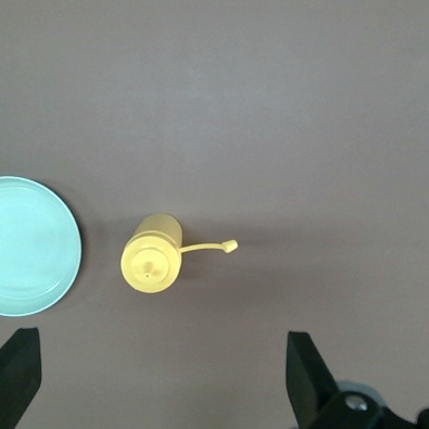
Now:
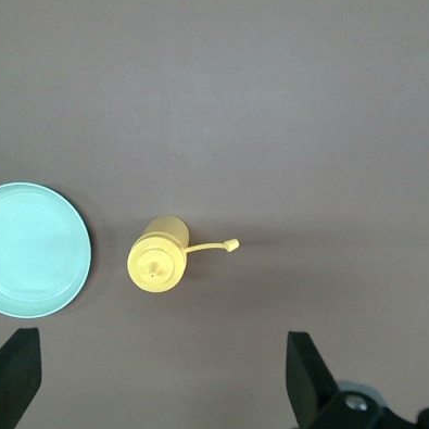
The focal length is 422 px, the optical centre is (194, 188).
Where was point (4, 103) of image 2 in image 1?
out of view
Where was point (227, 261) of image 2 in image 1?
[221, 260]
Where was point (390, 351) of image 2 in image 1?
[381, 354]
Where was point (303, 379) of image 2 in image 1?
on the gripper
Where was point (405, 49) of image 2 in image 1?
[405, 51]
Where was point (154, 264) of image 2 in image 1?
[149, 264]
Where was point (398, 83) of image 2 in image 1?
[396, 85]
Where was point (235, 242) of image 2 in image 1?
[233, 243]
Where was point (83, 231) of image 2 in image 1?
[73, 228]
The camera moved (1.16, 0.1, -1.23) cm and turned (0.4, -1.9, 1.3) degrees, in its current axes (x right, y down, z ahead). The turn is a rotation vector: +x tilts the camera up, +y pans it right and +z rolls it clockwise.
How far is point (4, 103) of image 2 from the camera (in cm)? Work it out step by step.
In image 1: out of view, so can't triangulate
Depth ≈ 61.1 cm
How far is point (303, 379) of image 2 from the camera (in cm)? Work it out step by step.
In image 1: it moves with the camera, so can't triangulate
Depth ≈ 12.4 cm
